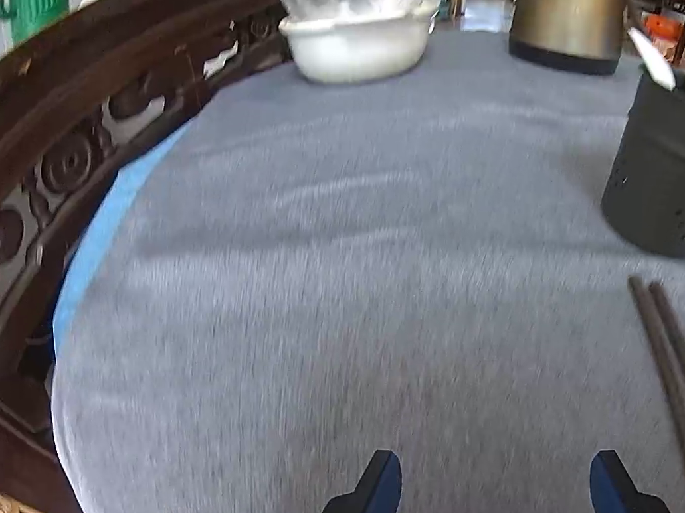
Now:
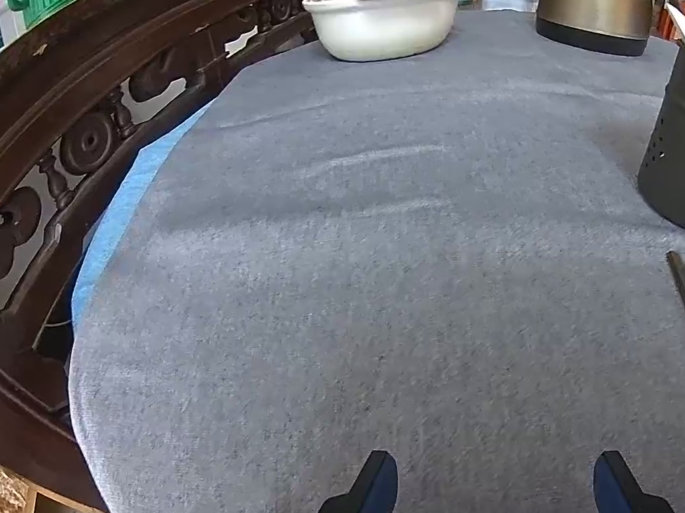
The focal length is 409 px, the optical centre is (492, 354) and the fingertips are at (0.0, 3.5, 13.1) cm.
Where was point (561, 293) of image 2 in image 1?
[522, 319]
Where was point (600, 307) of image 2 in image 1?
[559, 333]
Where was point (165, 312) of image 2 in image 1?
[144, 339]
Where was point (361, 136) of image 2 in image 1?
[331, 164]
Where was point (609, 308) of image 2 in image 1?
[569, 334]
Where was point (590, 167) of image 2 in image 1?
[554, 193]
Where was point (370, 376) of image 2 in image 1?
[338, 404]
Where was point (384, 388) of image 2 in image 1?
[351, 415]
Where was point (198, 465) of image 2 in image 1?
[178, 488]
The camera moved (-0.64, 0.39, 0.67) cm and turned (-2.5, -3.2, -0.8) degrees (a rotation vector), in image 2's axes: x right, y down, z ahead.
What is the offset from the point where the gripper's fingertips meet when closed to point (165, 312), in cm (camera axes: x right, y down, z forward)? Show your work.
Match in image 1: (144, 339)
Lens distortion: too large to triangulate
Depth by eye ≈ 16.2 cm
Right of the camera ≈ -17.0 cm
Down from the camera ≈ -2.2 cm
Offset = (right, down, depth) − fingertips = (-17.0, -2.2, 16.2) − (0.0, 3.5, 13.1) = (-17.0, -5.7, 3.1) cm
Is that point where the fingertips would close? no
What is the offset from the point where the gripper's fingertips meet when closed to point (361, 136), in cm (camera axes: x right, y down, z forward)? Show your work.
Match in image 1: (331, 164)
Lens distortion: too large to triangulate
Depth by eye ≈ 24.5 cm
Right of the camera ≈ -9.1 cm
Down from the camera ≈ -15.2 cm
Offset = (right, down, depth) − fingertips = (-9.1, -15.2, 24.5) − (0.0, 3.5, 13.1) = (-9.1, -18.7, 11.4) cm
Is that point where the fingertips would close? no
